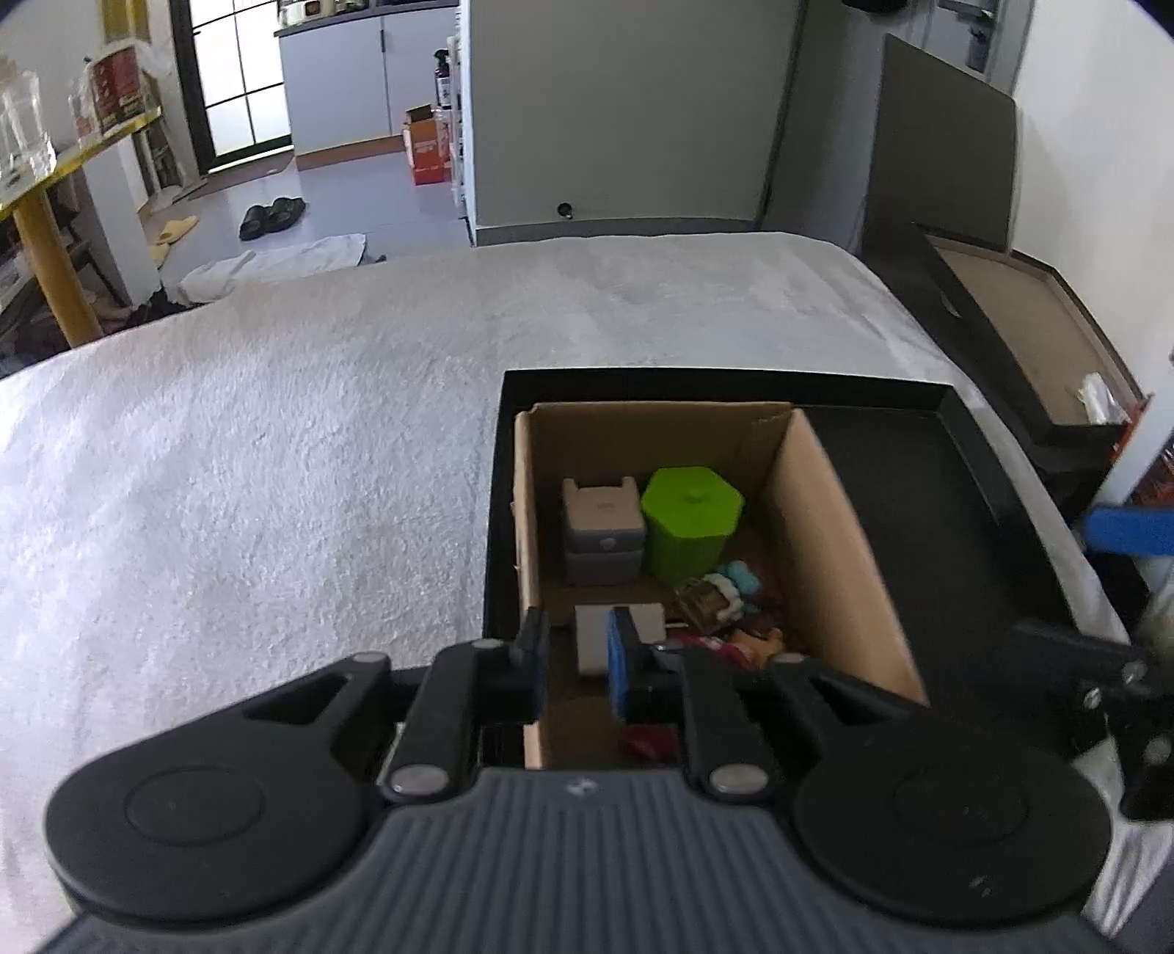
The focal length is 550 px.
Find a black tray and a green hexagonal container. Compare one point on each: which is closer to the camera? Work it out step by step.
Black tray: pixel (963, 564), depth ≈ 32.0 cm
Green hexagonal container: pixel (690, 508), depth ≈ 27.2 cm
Depths: 27.2 < 32.0
Answer: green hexagonal container
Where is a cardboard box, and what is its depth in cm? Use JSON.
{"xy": [800, 528], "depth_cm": 26.3}
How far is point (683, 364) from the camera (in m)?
0.449
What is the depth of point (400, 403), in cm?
40.2
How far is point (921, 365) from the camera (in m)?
0.451
